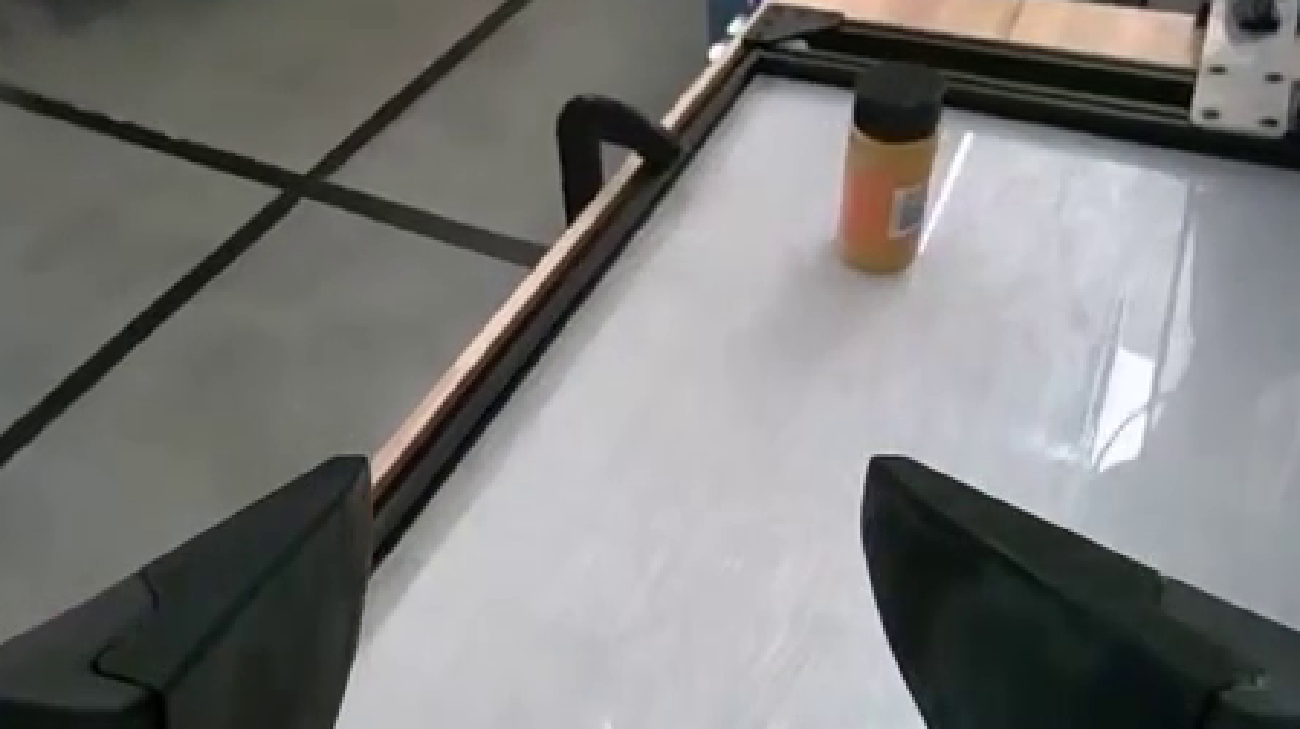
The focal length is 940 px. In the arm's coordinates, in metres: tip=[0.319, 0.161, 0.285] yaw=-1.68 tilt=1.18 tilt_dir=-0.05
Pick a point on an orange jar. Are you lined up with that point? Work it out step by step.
Orange jar: pixel (898, 88)
Spot straight below the gripper: below the image
Offset right in the image ≈ 0.151 m
Offset up in the image ≈ 0.381 m
Image right, in the arm's axes = (cos(yaw), sin(yaw)) = (cos(-1.68), sin(-1.68)) = (-0.109, -0.994)
Image up, in the arm's axes = (-sin(yaw), cos(yaw)) = (0.994, -0.109)
Move = offset right * image right + offset up * image up = 0.151 * (-0.109, -0.994) + 0.381 * (0.994, -0.109) = (0.362, -0.192) m
Target = tip + move = (0.319, 0.161) + (0.362, -0.192) = (0.681, -0.031) m
Length of the move = sqrt(0.362^2 + (-0.192)^2) = 0.410 m
Lined up (within 0.02 m)? 0.410 >= 0.02, so no
